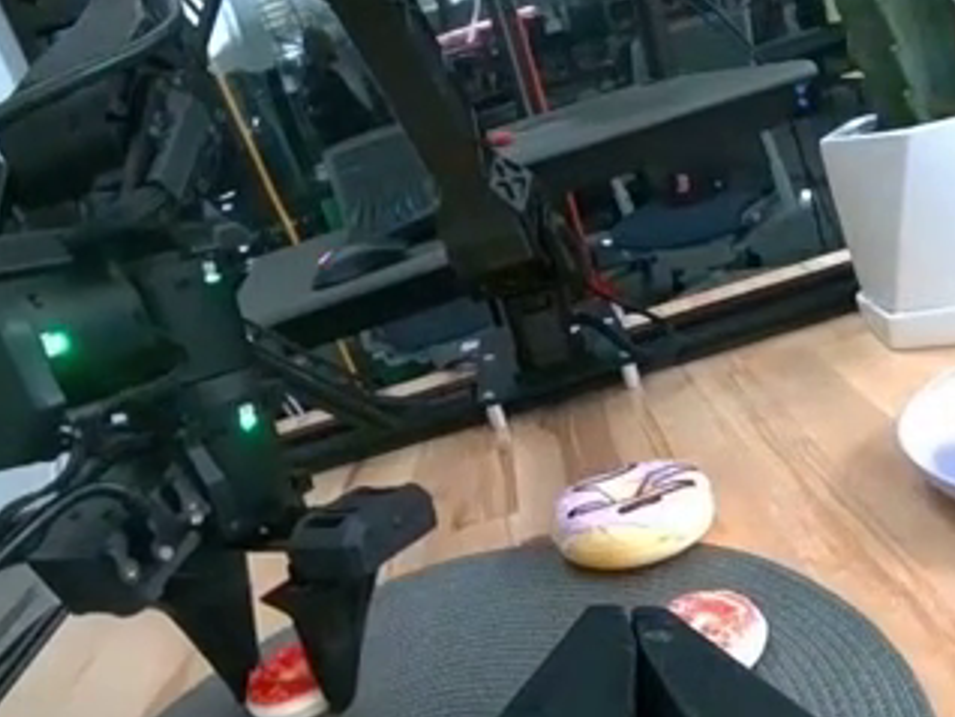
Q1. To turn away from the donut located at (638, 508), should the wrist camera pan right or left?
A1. Left.

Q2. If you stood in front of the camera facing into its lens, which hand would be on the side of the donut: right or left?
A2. Left.

